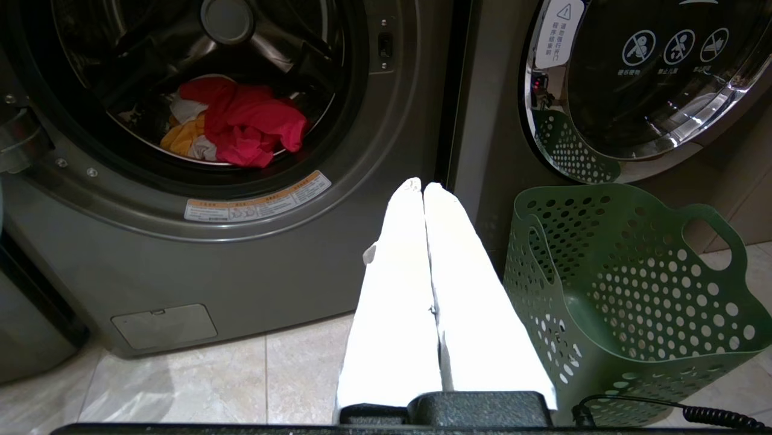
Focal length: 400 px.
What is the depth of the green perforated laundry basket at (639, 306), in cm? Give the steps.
Real size ≈ 38.5 cm
Edges: (594, 185), (675, 401)
Size in the image = √((675 - 594)² + (401 - 185)²) = 231 px
Distance from the camera = focal length × real size / size in the image = 400 × 38.5 / 231 = 66.7 cm
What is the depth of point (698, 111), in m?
0.719
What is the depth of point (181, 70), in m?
0.950
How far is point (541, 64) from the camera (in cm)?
58.2
